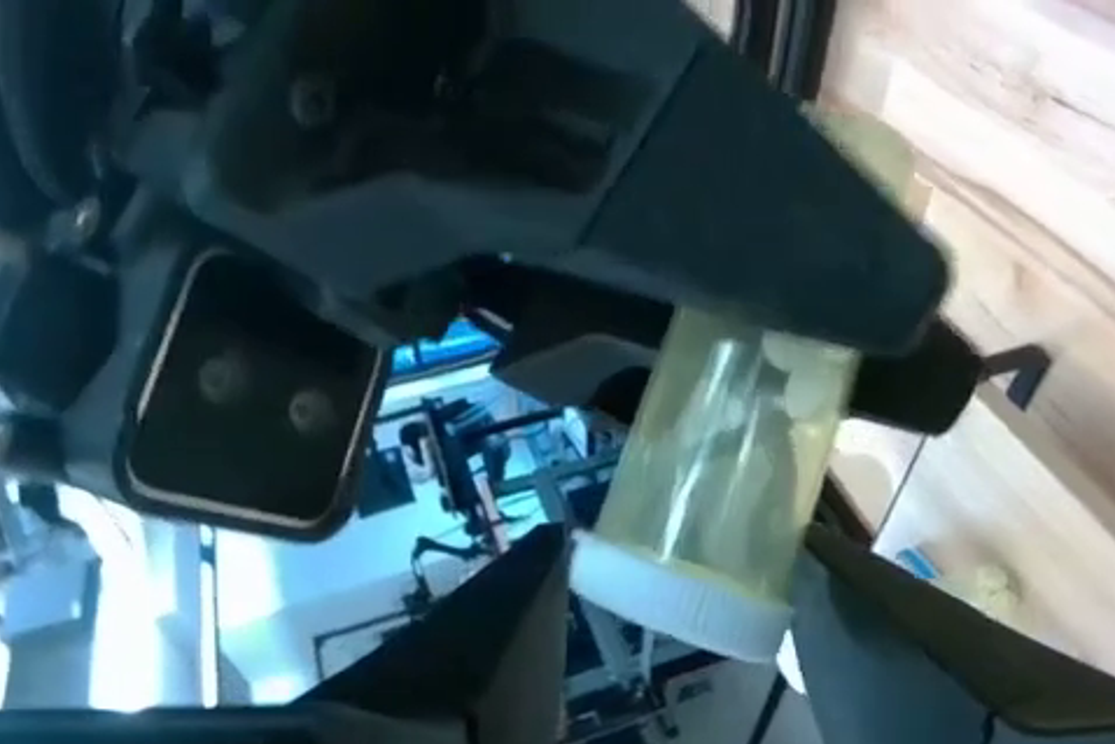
Find the depth of the white cap at x=677, y=598. -> About 4 in
how long is the white cap at x=677, y=598 -> About 1 in
